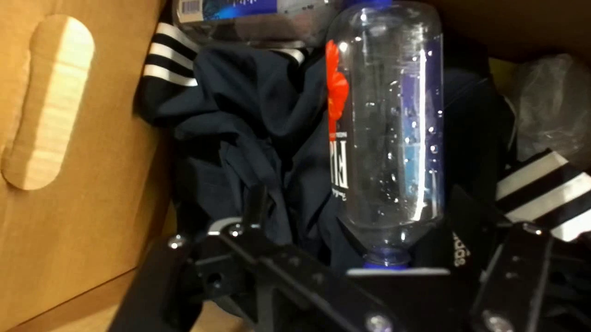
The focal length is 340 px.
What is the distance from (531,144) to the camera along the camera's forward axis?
0.256 metres

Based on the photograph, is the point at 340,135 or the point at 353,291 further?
the point at 340,135

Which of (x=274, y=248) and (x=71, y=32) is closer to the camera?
(x=274, y=248)

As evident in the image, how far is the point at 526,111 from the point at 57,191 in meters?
0.351

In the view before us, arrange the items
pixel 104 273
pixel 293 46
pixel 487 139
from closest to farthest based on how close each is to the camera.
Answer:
pixel 487 139
pixel 293 46
pixel 104 273

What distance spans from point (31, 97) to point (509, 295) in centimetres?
24.3

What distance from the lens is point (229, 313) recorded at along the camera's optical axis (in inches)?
13.07

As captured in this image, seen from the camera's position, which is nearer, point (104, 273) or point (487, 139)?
point (487, 139)

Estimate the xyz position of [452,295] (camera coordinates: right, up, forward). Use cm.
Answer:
(4.0, -3.4, 8.8)

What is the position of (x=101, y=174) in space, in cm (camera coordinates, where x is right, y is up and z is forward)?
(-16.0, -0.6, 27.5)

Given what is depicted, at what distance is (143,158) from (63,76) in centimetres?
13.8

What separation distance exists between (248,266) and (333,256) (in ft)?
0.528

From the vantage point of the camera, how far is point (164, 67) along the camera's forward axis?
0.949 ft

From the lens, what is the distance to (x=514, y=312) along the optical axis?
0.072 metres

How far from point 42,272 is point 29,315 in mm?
31

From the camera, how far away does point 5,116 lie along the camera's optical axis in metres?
0.188

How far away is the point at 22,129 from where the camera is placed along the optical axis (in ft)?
0.641

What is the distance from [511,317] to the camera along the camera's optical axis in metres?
0.071

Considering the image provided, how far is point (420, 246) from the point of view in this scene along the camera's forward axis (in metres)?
0.215

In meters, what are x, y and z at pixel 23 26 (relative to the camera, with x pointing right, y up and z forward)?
(-0.149, 0.077, 0.184)

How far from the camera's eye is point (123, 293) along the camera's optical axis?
0.313m

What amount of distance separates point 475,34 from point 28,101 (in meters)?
0.327

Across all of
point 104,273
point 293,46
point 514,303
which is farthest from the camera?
point 104,273
